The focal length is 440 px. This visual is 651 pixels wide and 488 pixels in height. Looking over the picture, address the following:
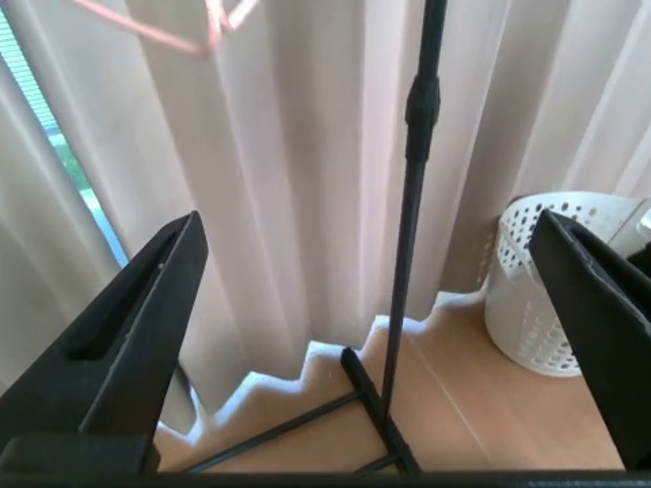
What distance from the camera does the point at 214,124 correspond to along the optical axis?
1.914 ft

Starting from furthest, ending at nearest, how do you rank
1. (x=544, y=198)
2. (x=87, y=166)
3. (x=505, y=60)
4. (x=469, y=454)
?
(x=544, y=198), (x=469, y=454), (x=505, y=60), (x=87, y=166)

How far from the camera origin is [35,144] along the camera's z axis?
0.490 meters

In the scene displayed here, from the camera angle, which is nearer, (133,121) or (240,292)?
(133,121)

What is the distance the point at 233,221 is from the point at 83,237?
0.213 metres

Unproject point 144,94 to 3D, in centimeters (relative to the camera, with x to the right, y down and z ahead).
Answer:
(-22.8, -19.0, 56.5)

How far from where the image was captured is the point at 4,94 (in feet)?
1.473

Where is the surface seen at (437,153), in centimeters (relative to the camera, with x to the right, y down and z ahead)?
(20.9, -17.0, 82.7)

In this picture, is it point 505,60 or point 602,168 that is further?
point 602,168

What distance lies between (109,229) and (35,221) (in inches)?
3.56

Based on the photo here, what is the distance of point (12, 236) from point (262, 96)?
0.395 metres

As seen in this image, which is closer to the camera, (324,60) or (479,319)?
(324,60)

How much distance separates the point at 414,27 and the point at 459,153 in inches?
9.58

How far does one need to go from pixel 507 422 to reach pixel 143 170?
37.86 inches

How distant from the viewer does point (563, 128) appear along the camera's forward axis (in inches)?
37.12

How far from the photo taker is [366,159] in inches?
29.00

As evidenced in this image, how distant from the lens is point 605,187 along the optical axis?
3.762ft

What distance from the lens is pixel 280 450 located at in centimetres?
101.6

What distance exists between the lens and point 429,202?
0.915 m

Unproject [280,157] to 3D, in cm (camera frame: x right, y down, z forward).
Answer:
(-7.4, -14.2, 73.2)

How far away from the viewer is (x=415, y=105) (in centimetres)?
45.1

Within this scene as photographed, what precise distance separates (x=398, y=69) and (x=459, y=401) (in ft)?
2.593

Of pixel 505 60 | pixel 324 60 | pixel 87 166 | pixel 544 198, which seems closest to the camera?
pixel 87 166
